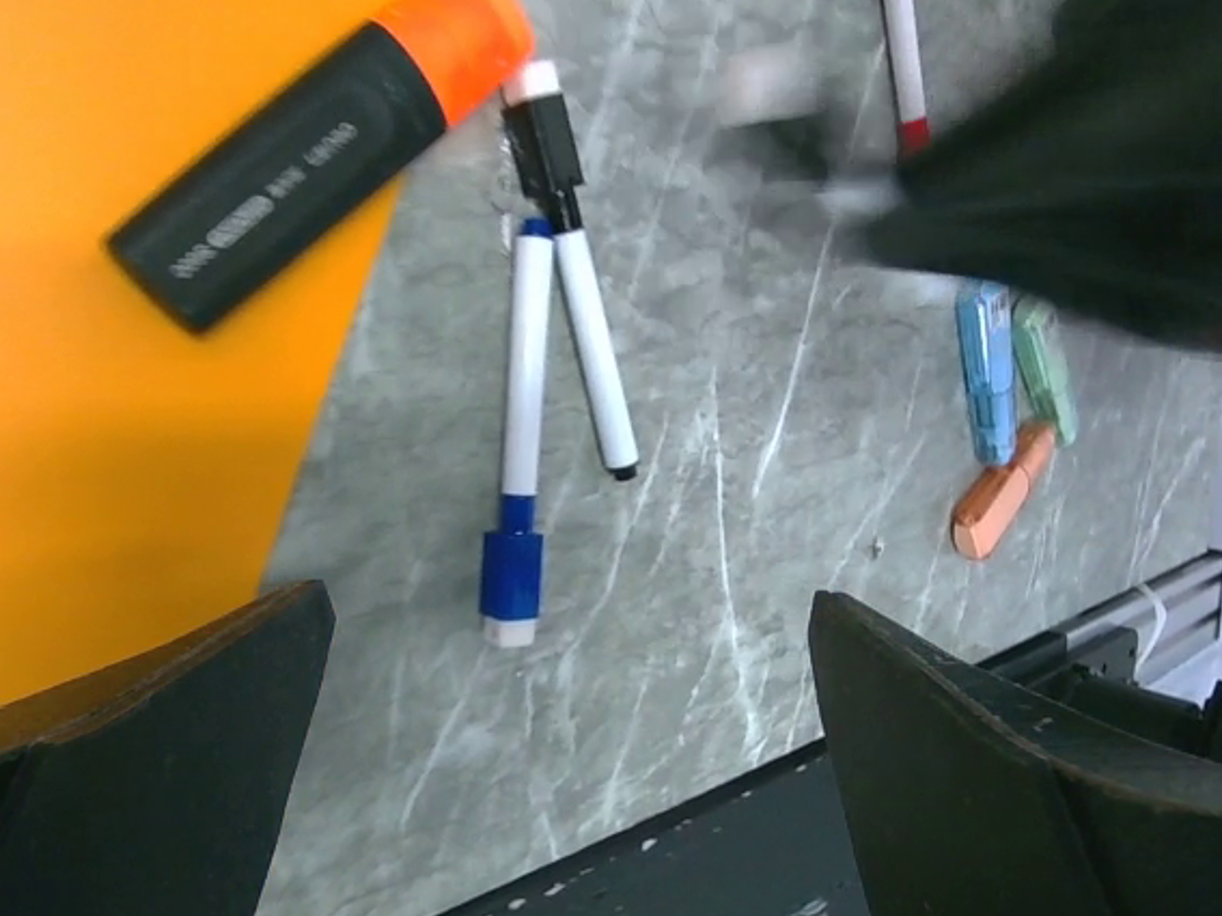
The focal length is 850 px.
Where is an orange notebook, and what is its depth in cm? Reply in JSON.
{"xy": [108, 458], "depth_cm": 16.7}
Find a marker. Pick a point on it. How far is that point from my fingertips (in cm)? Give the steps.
Where the fingertips would meet: pixel (567, 606), depth ≈ 14.9 cm
Marker: pixel (533, 117), depth ≈ 20.7 cm
Ahead = object depth - fingertip depth = 20.7 - 14.9 = 5.8 cm
Right of the fingertips ≈ -1.1 cm
Down from the fingertips ≈ -11.3 cm
Total distance = √(ahead² + right² + down²) = √(5.8² + (-1.1)² + (-11.3)²) = 12.7 cm
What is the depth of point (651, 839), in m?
0.284
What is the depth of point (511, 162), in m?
0.217
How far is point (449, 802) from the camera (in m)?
0.233
